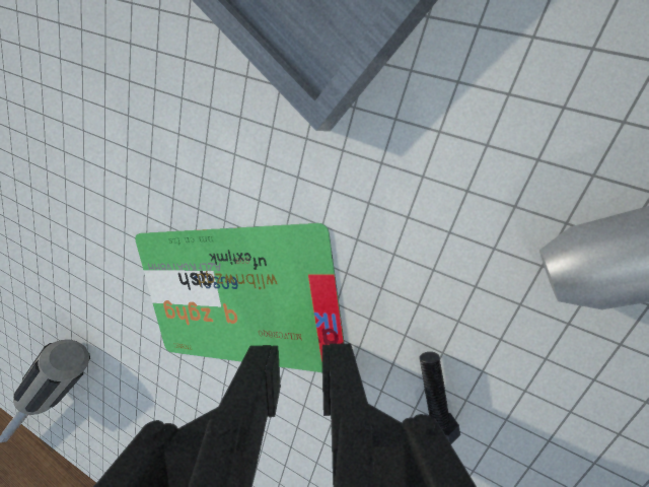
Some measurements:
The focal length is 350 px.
From the camera, how far is the bolt at pixel (437, 395)? No need to be exact. Spell it out. -> ten centimetres
From the camera, how far is the screwdriver at pixel (48, 380)? No need to be exact. Spell it out. -> sixteen centimetres
From the camera, how far is the card at pixel (244, 291)? No need to be exact. Spell it out. -> thirteen centimetres
